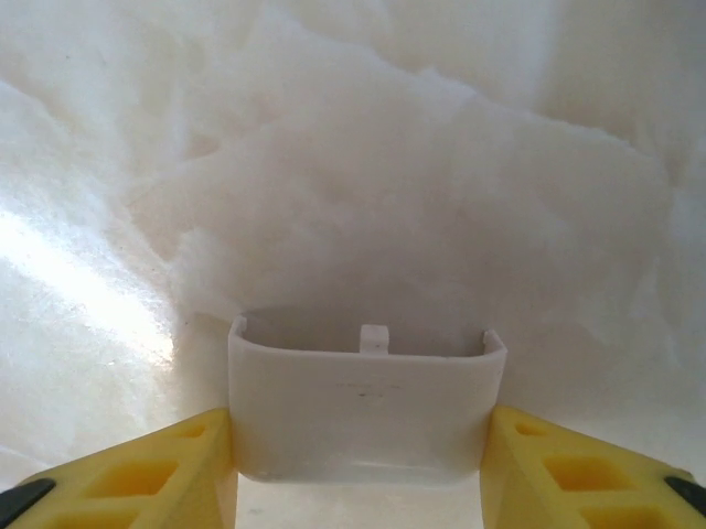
(1) Please tell me the depth of pixel (42, 331) as seen from the camera. Report lengths in m. Tell me briefly.
Solution: The range from the camera to pixel (42, 331) is 0.087 metres.
(2) Please tell me the depth of pixel (394, 194) as seen from the camera. Report lengths in m. Tell me briefly.
Solution: The range from the camera to pixel (394, 194) is 0.081 metres.
(3) Please tell me the depth of the white battery cover seen at (364, 401) as seen from the camera. Report lengths in m. Tell me briefly.
Solution: The range from the camera to the white battery cover seen at (364, 401) is 0.082 metres.
(4) Please tell me the depth of pixel (570, 153) as seen from the camera. Report lengths in m. Tell me briefly.
Solution: The range from the camera to pixel (570, 153) is 0.079 metres.
(5) Please tell me the depth of pixel (11, 123) as seen from the camera. Report lengths in m. Tell me briefly.
Solution: The range from the camera to pixel (11, 123) is 0.074 metres.
